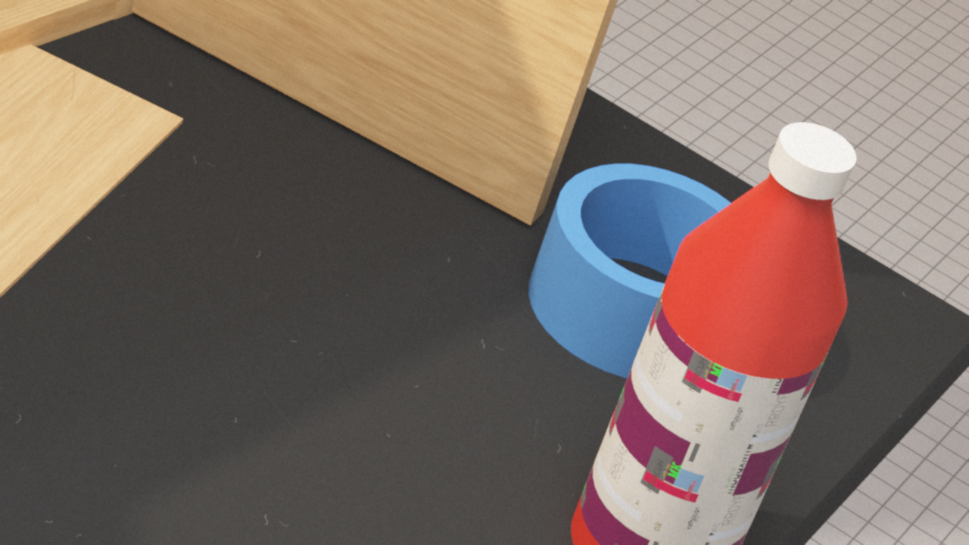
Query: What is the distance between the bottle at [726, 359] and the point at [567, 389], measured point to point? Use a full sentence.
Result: The straight-line distance between the bottle at [726, 359] and the point at [567, 389] is 0.18 m.
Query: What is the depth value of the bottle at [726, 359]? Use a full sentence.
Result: Along the camera's viewing axis, the bottle at [726, 359] is 1.07 m out.
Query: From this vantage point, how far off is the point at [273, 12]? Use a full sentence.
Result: Seen from the camera, the point at [273, 12] lies at a depth of 1.33 m.
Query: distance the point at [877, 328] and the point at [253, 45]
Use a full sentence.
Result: The point at [877, 328] and the point at [253, 45] sit about 0.33 m from each other.
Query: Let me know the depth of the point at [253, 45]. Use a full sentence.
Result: The range from the camera to the point at [253, 45] is 1.35 m.
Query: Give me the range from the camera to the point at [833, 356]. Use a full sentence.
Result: The distance from the camera to the point at [833, 356] is 1.31 m.
